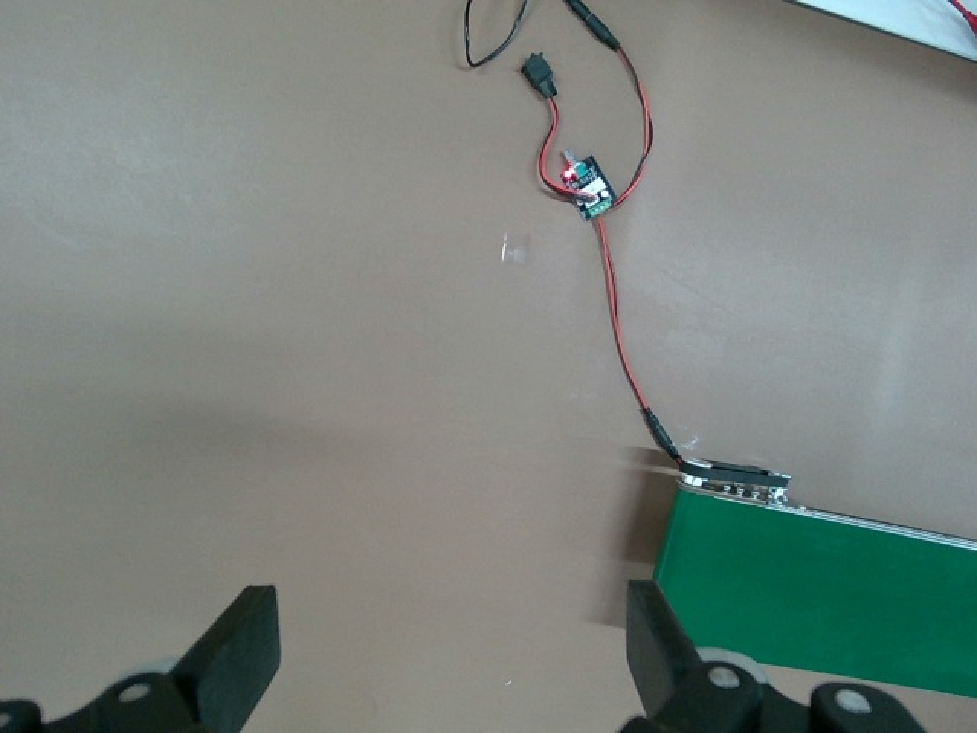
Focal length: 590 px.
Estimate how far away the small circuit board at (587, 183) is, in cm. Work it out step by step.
Real size ≈ 5.6 cm
Opposite edges: (575, 158), (602, 213)
Apparent size = √((602 - 575)² + (213 - 158)²) = 61 px
Depth = focal length · real size / apparent size = 590 · 5.6 / 61 = 54.2 cm
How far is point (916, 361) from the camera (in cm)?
60.4
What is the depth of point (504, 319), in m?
0.559
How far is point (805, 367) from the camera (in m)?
0.593
